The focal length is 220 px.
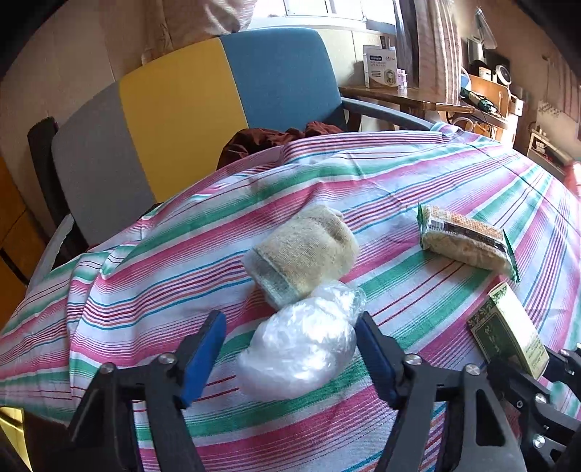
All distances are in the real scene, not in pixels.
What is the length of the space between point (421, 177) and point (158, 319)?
1.060ft

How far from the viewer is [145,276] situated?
18.5cm

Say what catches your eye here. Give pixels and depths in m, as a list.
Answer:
- rolled beige sock (305, 251): 0.128 m
- wooden side table (399, 98): 0.608 m
- maroon cloth (276, 138): 0.425 m
- striped tablecloth (145, 276): 0.185 m

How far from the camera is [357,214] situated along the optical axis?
7.90 inches

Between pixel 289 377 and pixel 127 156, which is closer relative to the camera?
pixel 289 377

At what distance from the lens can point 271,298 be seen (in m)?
0.122

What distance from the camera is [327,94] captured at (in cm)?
64.9

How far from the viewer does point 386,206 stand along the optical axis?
20.5 cm

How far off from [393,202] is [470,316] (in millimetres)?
137

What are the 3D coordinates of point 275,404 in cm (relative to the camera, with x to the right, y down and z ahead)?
(-0.7, 8.3, 10.3)

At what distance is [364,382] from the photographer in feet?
0.345

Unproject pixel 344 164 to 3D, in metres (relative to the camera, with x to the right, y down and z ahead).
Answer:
(0.065, -0.104, 0.239)

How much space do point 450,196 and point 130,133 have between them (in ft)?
2.718

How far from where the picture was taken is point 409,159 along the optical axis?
0.267m

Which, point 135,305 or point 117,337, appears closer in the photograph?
point 117,337

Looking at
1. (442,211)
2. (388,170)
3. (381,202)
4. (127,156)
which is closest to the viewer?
(442,211)

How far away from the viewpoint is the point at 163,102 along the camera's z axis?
499 millimetres

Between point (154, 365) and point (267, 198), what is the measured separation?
0.174 meters
